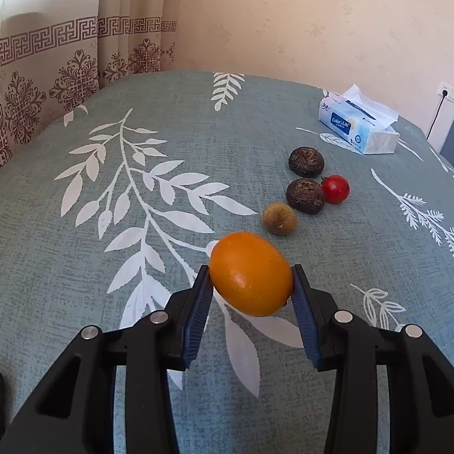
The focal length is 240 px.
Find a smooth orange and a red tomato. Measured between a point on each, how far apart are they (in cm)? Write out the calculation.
Smooth orange: pixel (251, 272), depth ≈ 10.1 cm
Red tomato: pixel (336, 188), depth ≈ 22.9 cm
Gap across the image ≈ 9.8 cm
Depth gap = 22.9 - 10.1 = 12.8 cm
Distance = sqrt(gap across the image^2 + depth gap^2) = sqrt(9.8^2 + 12.8^2) = 16.1 cm
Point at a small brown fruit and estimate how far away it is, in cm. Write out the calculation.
Location: (279, 218)
Edge pixels: (266, 206), (293, 233)
Apparent size = sqrt((293 - 266)^2 + (233 - 206)^2) = 38 px
Actual size ≈ 3.0 cm
Depth = focal length * actual size / apparent size = 240 * 3.0 / 38 = 18.9 cm
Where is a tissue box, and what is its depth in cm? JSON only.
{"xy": [359, 130], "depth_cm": 32.5}
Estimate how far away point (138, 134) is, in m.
0.274
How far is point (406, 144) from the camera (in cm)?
41.4
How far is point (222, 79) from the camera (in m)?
0.439
